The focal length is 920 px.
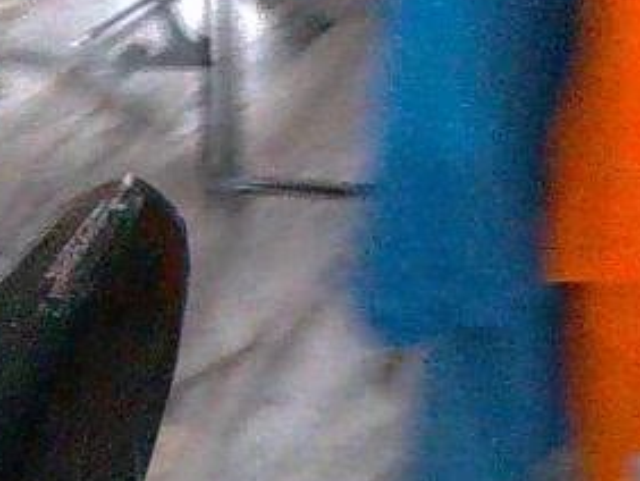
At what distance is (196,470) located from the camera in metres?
0.91

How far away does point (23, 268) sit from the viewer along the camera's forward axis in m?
0.08

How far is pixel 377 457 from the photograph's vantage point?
90.3 cm

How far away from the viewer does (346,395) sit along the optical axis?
961 mm

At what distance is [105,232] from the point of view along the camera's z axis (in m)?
0.09

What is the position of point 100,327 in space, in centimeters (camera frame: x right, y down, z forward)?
(-1.8, 0.7, 7.8)

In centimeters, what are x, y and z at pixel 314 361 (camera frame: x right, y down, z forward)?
(-0.5, 13.2, 99.8)

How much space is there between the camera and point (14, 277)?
8.1 centimetres

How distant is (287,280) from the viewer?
109.4 centimetres

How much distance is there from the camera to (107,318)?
80 millimetres

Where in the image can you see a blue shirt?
(470, 94)
